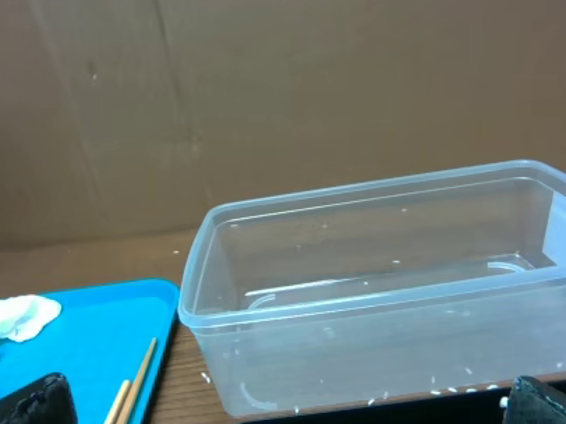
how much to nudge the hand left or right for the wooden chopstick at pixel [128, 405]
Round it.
12 centimetres left
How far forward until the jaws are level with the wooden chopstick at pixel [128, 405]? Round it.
about 19 centimetres
